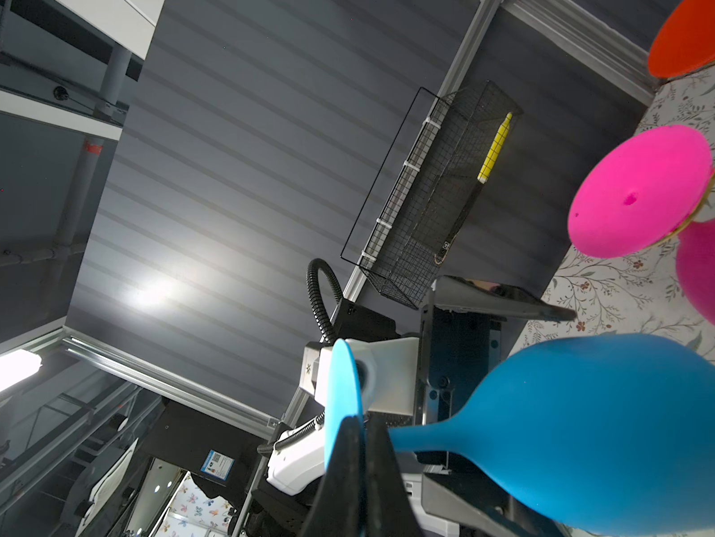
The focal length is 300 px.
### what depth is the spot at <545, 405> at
10.8cm

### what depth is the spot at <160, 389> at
70.3cm

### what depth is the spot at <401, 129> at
62.8cm

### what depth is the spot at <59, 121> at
160.0cm

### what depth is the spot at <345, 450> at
7.7cm

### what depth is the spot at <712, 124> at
44.8cm

